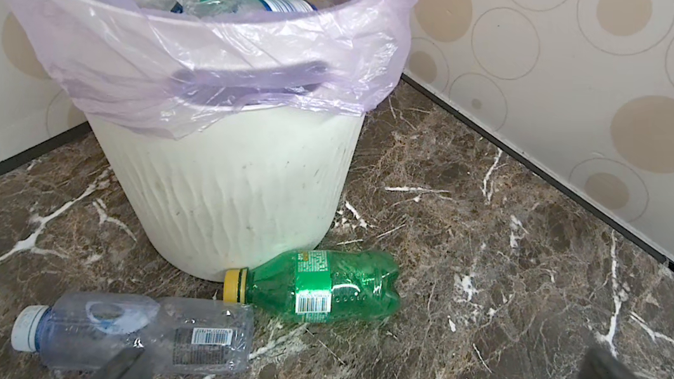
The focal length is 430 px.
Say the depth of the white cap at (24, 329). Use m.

Looks like 0.335 meters.

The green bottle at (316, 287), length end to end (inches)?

Roughly 6.0 inches at its longest.

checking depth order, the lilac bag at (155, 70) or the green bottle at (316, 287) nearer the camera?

It looks like the lilac bag is nearer.

